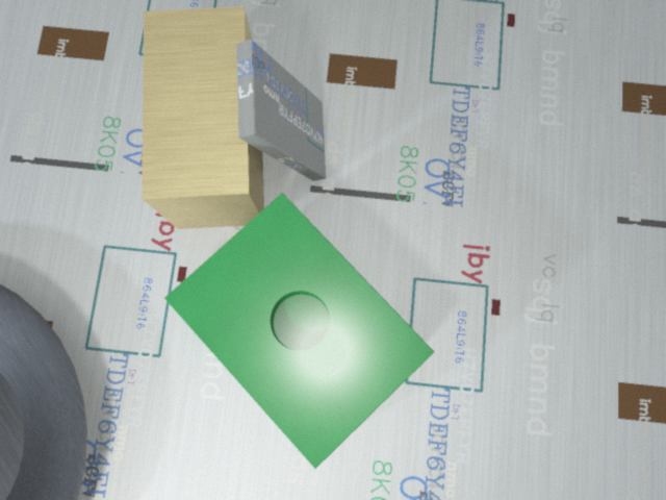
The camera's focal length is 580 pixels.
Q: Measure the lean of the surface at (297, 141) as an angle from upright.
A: 24°.
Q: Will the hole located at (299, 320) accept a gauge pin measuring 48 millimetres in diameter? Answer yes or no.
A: No.
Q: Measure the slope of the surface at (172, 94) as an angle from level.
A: 0°.
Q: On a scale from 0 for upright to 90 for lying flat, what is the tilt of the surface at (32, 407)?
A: 66°.
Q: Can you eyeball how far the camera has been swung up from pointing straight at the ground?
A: 11°.
